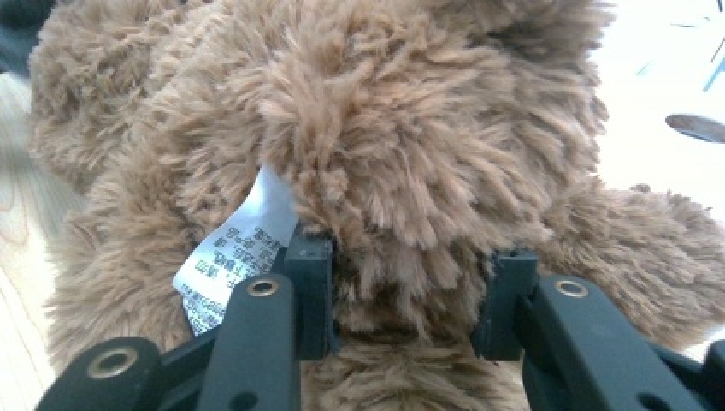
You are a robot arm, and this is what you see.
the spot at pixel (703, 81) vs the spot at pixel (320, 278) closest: spot at pixel (320, 278)
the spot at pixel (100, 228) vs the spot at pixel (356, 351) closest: spot at pixel (356, 351)
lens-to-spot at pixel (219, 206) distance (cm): 9
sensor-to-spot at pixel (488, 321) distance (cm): 8
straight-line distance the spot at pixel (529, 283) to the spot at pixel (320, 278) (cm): 4
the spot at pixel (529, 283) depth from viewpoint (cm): 8
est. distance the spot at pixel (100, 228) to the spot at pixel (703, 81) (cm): 201
